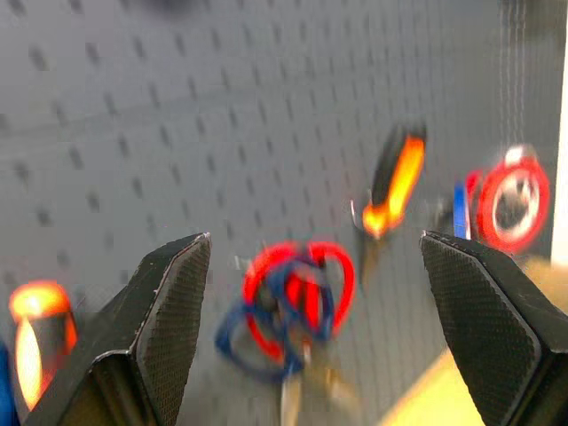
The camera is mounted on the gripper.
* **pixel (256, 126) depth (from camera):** 27 cm.
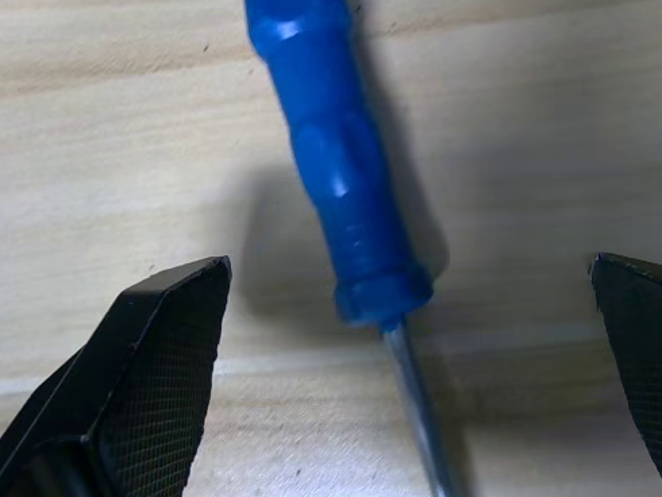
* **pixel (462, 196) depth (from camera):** 11 cm.
